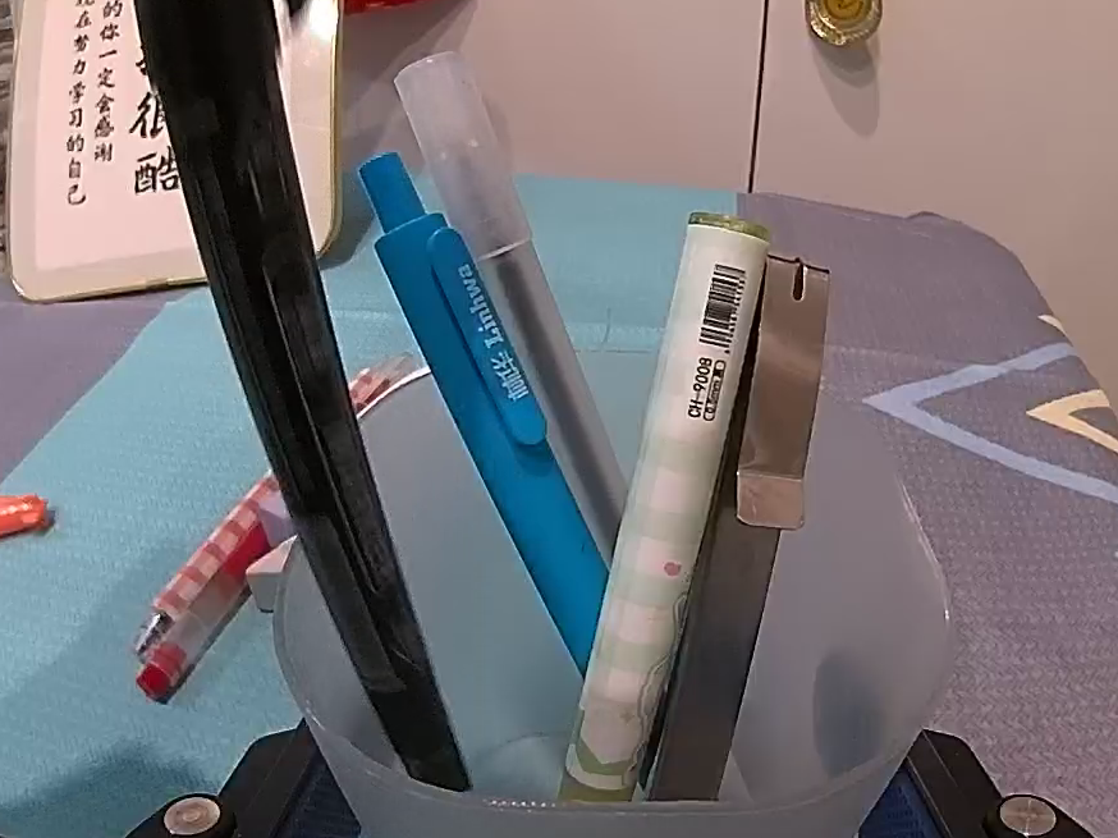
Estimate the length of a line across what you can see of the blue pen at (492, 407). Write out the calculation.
Physical span ≈ 1.0 cm
Edge pixels: (457, 424), (531, 390)
Apparent span = √((531 - 457)² + (424 - 390)²) = 81 px
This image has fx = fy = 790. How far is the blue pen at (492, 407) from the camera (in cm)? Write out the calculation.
Distance = focal length × physical span / apparent span = 790 × 1.0 / 81 = 9.8 cm
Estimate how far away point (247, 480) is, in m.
0.232
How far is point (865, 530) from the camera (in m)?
0.110
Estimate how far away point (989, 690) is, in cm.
17.5
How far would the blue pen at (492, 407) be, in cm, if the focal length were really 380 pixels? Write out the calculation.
Distance = focal length × physical span / apparent span = 380 × 1.0 / 81 = 4.7 cm
